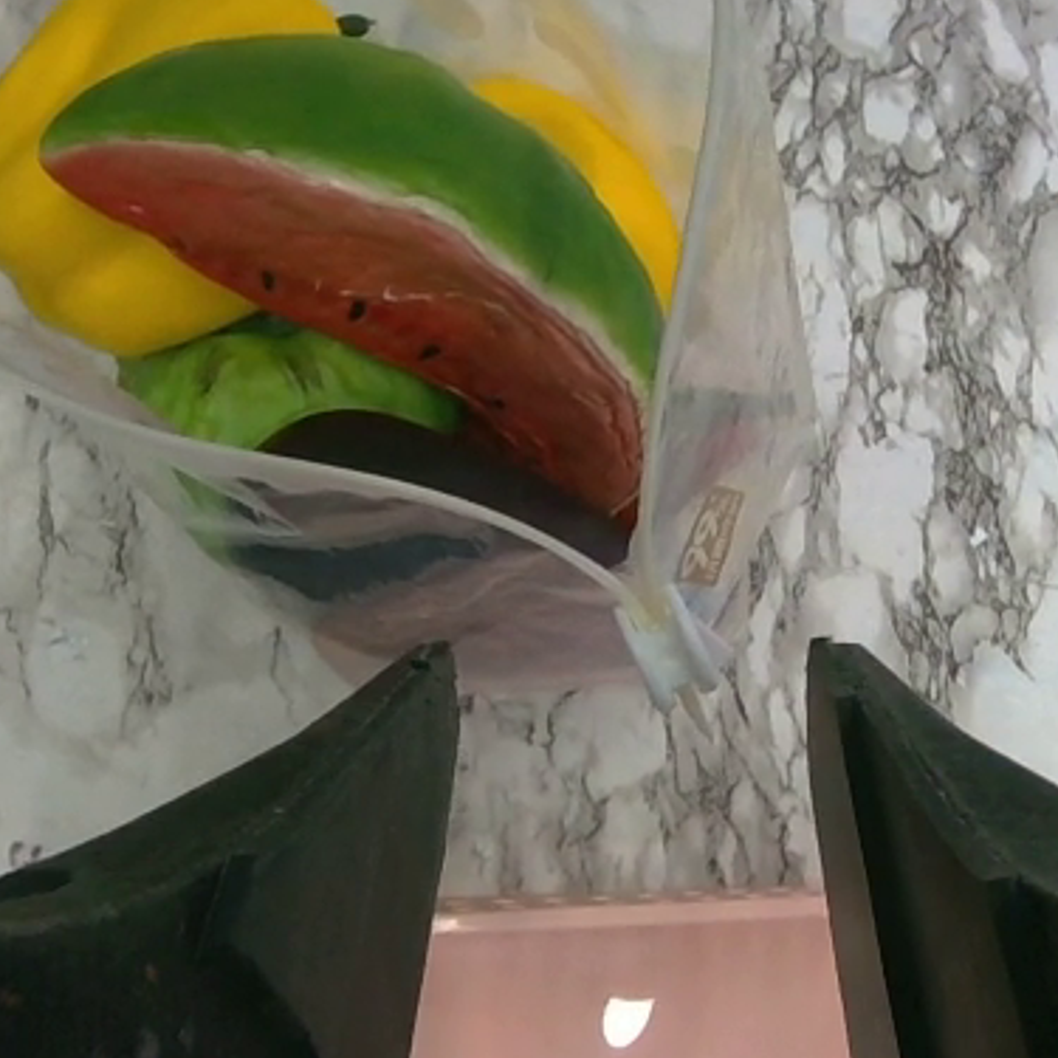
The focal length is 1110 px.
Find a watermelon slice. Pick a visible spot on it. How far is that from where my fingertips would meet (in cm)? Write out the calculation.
Where the fingertips would meet: pixel (636, 672), depth ≈ 14.9 cm
Watermelon slice: pixel (323, 173), depth ≈ 18.5 cm
Ahead = object depth − fingertip depth = 18.5 − 14.9 = 3.6 cm
Right of the fingertips ≈ -5.4 cm
Down from the fingertips ≈ -7.9 cm
Total distance = √(ahead² + right² + down²) = √(3.6² + (-5.4)² + (-7.9)²) = 10.2 cm
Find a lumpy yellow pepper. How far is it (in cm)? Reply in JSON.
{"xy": [91, 277], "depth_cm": 21.7}
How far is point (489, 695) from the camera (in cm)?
36.0
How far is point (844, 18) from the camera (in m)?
0.447
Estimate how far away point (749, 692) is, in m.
0.388
